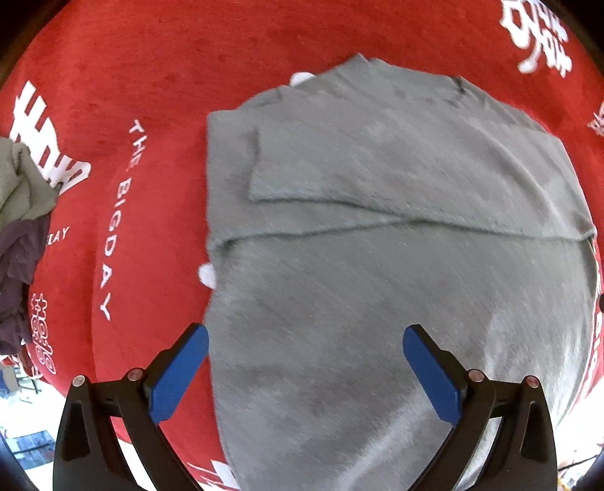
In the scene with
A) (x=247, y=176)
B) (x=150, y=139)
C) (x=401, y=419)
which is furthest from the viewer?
(x=150, y=139)

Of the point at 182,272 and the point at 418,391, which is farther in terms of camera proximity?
the point at 182,272

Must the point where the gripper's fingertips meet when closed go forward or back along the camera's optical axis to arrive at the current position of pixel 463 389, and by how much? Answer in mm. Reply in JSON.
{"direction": "back", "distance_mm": 76}

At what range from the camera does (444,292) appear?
0.447 ft

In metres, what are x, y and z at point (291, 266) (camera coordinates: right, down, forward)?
(-0.008, 0.007, 0.159)

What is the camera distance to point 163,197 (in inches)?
8.41

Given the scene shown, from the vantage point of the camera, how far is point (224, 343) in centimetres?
15.1

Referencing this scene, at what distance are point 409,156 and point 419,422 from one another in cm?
19.5

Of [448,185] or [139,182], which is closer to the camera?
[448,185]

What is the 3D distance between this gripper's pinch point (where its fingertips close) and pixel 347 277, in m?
0.041

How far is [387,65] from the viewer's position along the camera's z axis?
0.186 meters

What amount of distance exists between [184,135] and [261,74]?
0.123 meters

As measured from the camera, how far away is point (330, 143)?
6.50 inches

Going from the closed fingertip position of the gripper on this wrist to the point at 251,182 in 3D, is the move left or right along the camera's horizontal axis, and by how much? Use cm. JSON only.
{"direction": "left", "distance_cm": 3.7}

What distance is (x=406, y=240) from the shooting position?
0.149 meters

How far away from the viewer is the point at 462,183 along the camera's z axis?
140mm

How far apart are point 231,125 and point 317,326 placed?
0.198 meters

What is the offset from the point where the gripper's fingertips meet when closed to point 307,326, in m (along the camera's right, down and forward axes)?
(0.003, 0.010, 0.017)

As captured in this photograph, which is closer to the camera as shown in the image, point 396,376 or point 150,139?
point 396,376

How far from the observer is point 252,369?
146 millimetres

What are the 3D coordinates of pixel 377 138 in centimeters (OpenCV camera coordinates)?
(5.8, -9.3, 16.0)

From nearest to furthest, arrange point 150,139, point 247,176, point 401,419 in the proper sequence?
point 401,419 < point 247,176 < point 150,139

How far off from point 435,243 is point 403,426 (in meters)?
0.131

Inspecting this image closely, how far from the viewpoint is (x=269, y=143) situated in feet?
0.569

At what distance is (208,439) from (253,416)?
0.070 meters

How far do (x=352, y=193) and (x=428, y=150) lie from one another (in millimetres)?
77

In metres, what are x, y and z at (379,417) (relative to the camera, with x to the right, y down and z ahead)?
(0.050, 0.107, 0.123)
